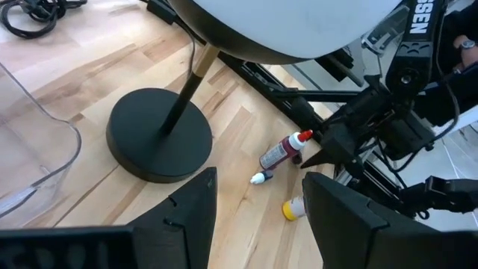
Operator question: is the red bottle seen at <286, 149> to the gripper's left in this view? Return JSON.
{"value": false}

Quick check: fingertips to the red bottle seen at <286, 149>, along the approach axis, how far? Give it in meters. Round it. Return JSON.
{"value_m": 0.28}

